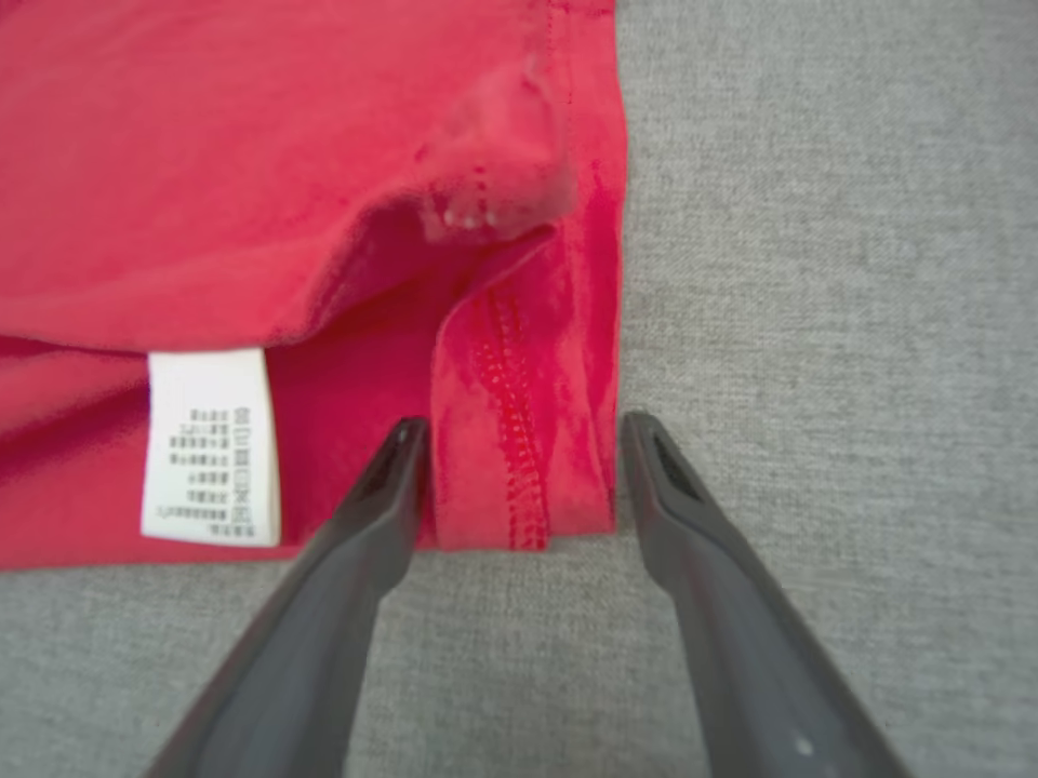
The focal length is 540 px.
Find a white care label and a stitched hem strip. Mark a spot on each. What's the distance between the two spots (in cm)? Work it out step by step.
White care label: pixel (210, 445), depth ≈ 8.9 cm
Stitched hem strip: pixel (520, 477), depth ≈ 9.6 cm
Gap across the image ≈ 5.2 cm
Depth gap = 9.6 - 8.9 = 0.7 cm
Total distance = sqrt(gap across the image^2 + depth gap^2) = sqrt(5.2^2 + 0.7^2) = 5.2 cm
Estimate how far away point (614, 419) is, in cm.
10.2
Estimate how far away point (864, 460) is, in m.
0.095
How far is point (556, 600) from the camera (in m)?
0.097
